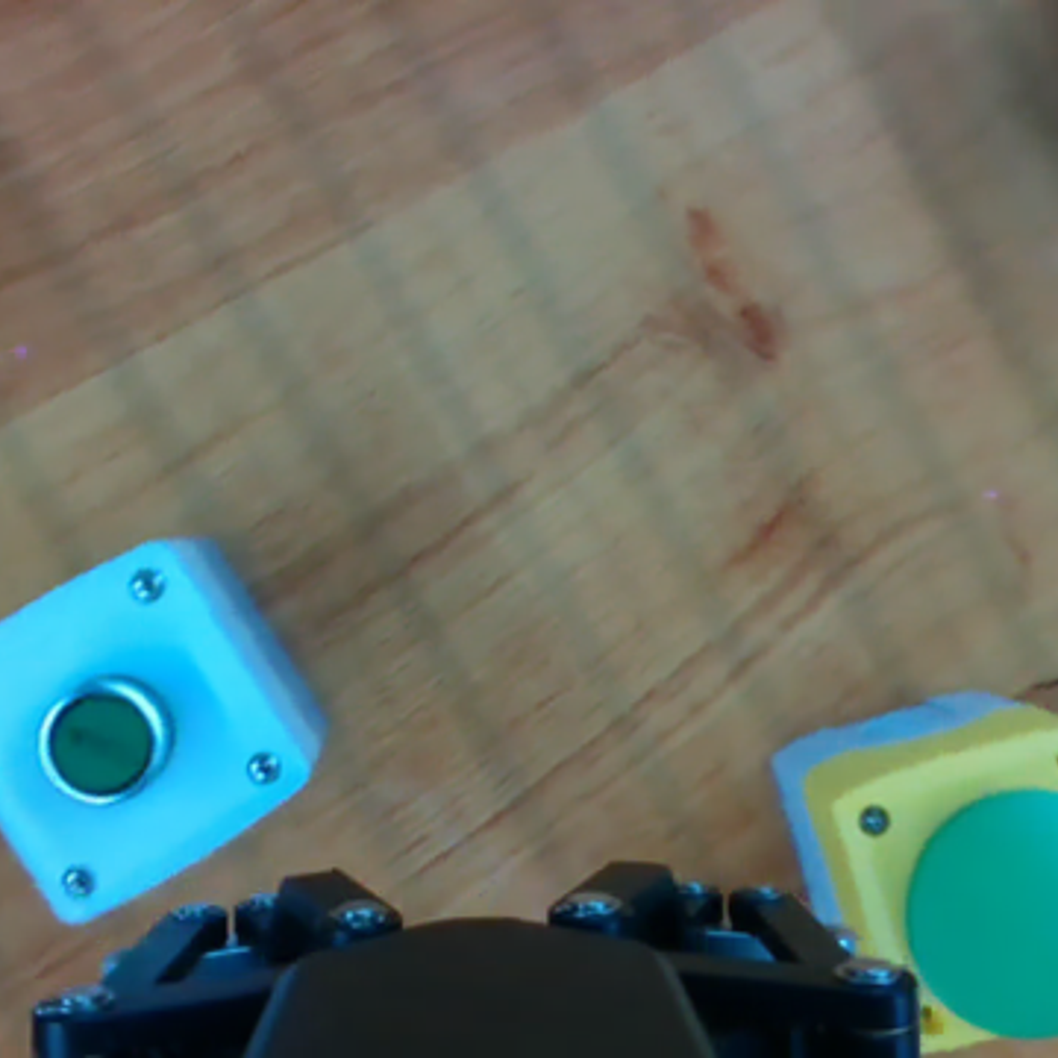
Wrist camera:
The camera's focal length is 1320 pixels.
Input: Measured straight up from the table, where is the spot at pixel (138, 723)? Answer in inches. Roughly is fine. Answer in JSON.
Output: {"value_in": 3}
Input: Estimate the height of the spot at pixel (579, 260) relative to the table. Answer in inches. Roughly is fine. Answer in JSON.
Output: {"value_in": 0}
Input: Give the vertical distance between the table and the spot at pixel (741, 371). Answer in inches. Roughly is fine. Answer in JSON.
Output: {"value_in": 0}
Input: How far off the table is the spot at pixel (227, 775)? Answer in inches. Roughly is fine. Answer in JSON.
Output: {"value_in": 3}
